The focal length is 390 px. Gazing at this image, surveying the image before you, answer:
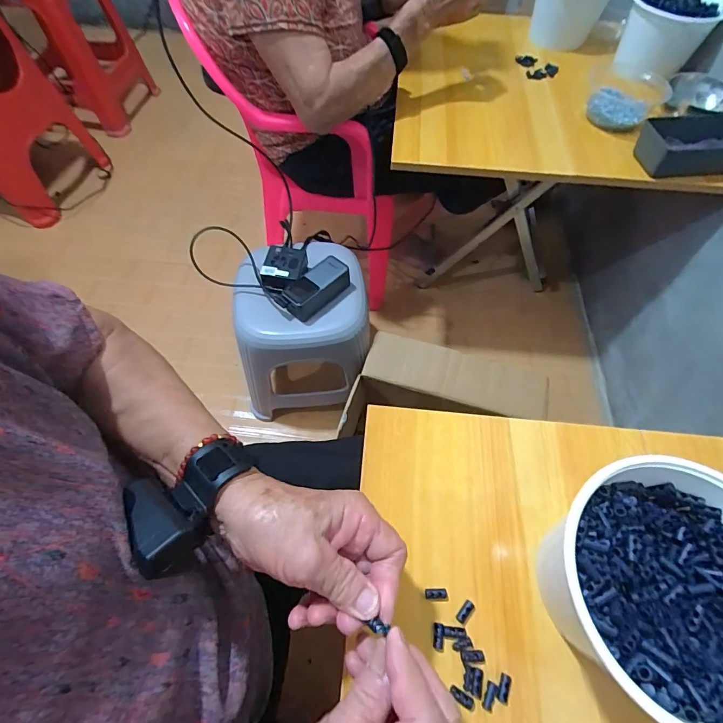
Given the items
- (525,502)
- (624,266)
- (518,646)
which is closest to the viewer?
(518,646)

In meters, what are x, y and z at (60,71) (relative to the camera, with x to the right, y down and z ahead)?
(-1.180, -1.135, 1.544)

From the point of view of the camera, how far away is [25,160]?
1211 mm

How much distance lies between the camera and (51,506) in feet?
0.727

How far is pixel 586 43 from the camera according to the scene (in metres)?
0.889

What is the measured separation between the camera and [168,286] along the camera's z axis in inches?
46.18

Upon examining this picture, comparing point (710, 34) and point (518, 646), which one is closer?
point (518, 646)

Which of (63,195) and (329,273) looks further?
(63,195)

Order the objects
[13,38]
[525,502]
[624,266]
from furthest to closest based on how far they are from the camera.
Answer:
[13,38], [624,266], [525,502]

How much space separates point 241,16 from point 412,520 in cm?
75.3

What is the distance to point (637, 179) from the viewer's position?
64.3 cm

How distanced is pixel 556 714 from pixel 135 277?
1.348 m

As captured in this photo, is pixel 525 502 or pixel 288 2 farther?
pixel 288 2

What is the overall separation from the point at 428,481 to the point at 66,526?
0.295m

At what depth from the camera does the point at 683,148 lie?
0.608m

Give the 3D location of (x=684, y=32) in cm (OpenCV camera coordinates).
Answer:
(61.6, -62.7, 75.1)

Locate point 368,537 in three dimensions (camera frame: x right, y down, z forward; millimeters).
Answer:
(5, 120, 268)

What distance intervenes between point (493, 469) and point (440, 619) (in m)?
0.146

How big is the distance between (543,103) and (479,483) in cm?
79.0

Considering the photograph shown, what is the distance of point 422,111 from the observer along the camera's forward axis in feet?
2.449

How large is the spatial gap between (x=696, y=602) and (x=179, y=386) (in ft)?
1.389

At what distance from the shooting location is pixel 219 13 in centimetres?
61.2

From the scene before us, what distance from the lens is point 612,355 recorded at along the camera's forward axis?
0.996 metres
